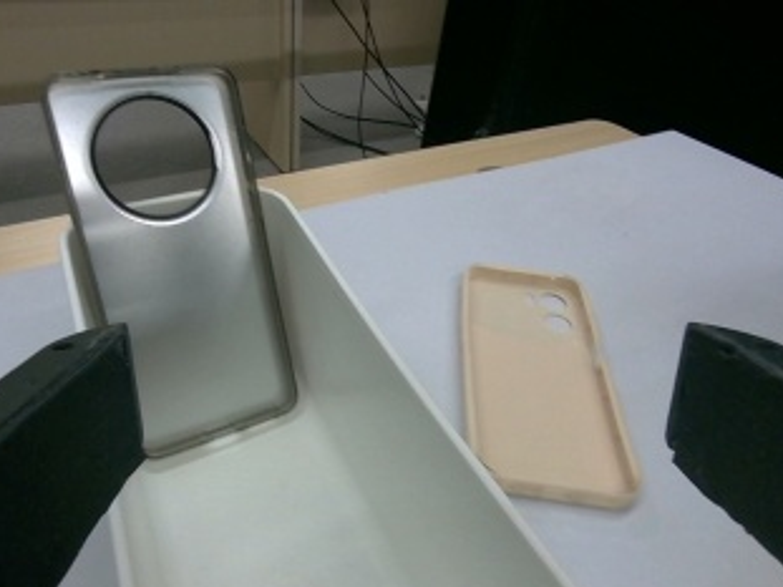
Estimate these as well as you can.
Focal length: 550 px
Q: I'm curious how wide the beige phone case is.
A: about 84 mm
